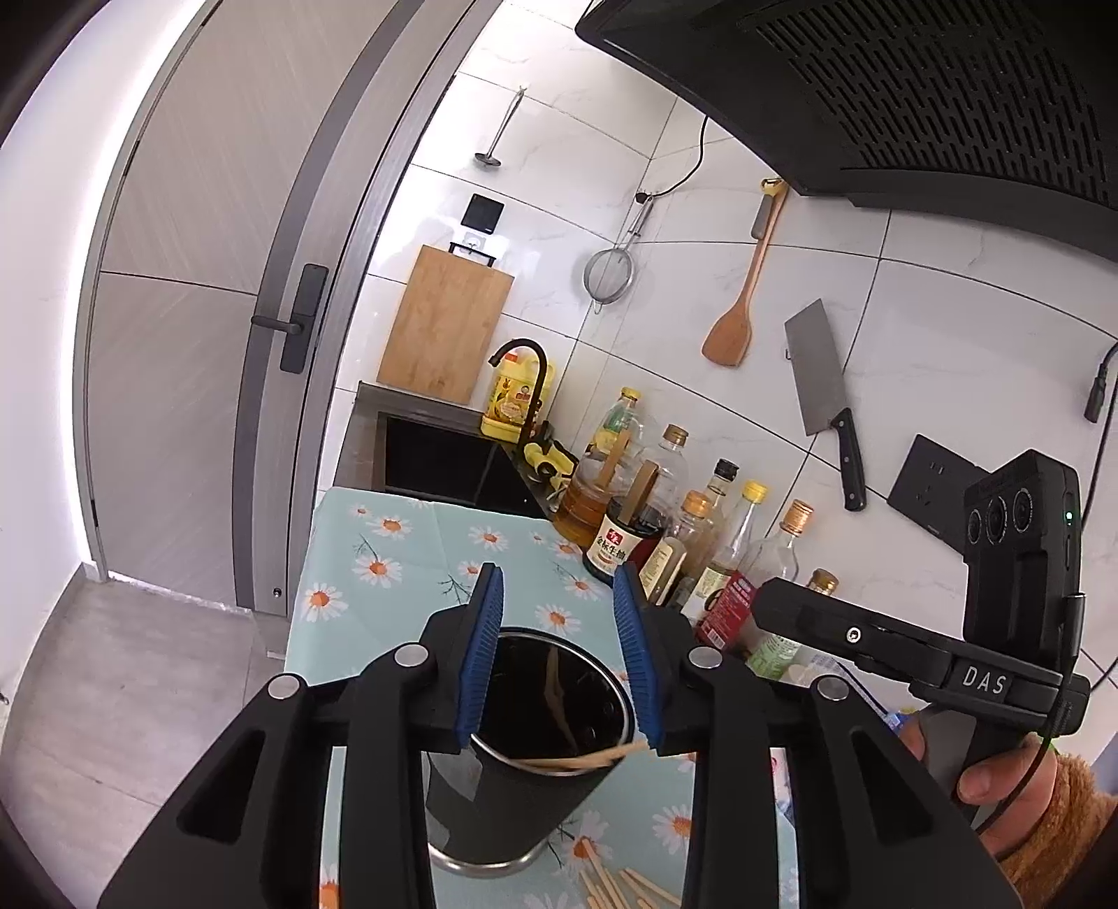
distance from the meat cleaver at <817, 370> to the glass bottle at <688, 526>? 11.0 in
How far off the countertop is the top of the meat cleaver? 19.2 in
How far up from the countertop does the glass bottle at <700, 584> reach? 9.4 in
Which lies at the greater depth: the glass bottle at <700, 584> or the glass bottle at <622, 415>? The glass bottle at <622, 415>
